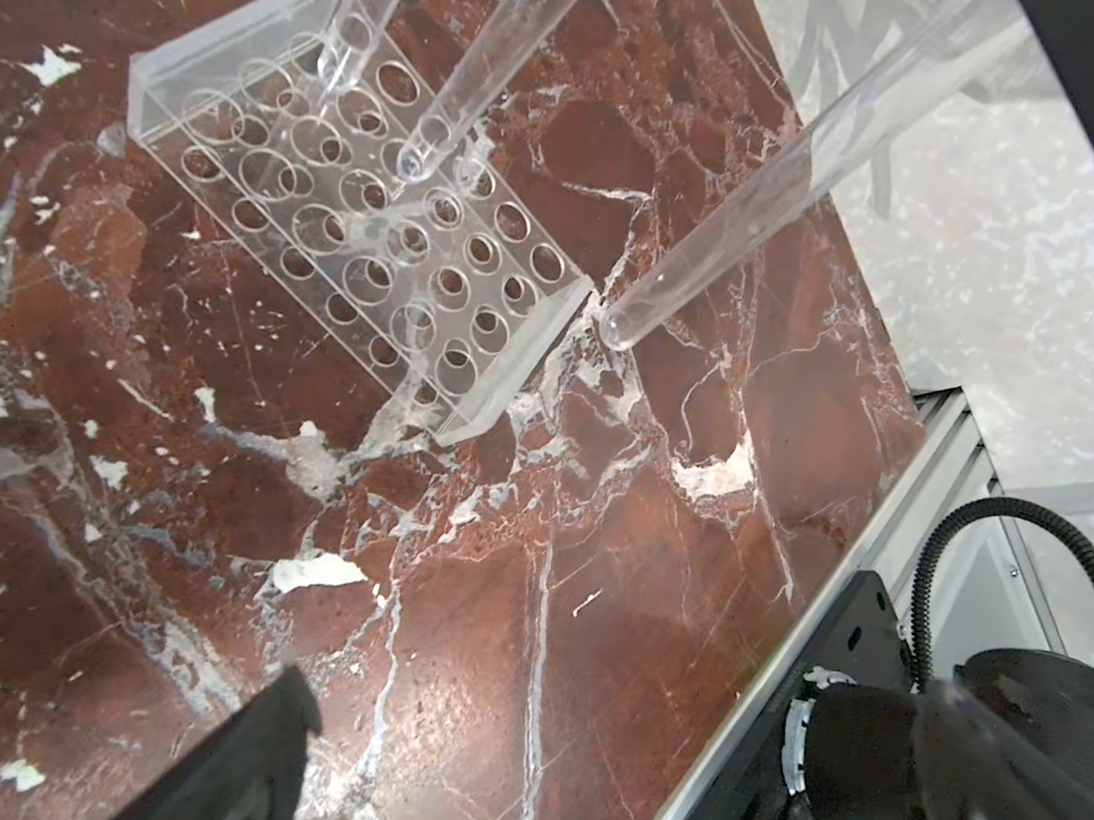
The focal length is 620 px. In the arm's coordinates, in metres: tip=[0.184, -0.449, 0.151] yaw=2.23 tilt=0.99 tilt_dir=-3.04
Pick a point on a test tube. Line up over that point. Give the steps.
Test tube: pixel (504, 39)
Going straight down, the gripper lands at: (327, 657)
Offset right in the image ≈ 0.003 m
Offset up in the image ≈ 0.159 m
Image right, in the arm's axes = (cos(yaw), sin(yaw)) = (cos(2.23), sin(2.23)) = (-0.612, 0.790)
Image up, in the arm's axes = (-sin(yaw), cos(yaw)) = (-0.790, -0.612)
Move = offset right · image right + offset up · image up = 0.003 · (-0.612, 0.790) + 0.159 · (-0.790, -0.612) = (-0.127, -0.095) m
Target = tip + move = (0.184, -0.449) + (-0.127, -0.095) = (0.057, -0.544) m
Distance to move = √((-0.127)² + (-0.095)²) = 0.159 m
Already lined up (within 0.02 m)? 0.159 ≥ 0.02, so no
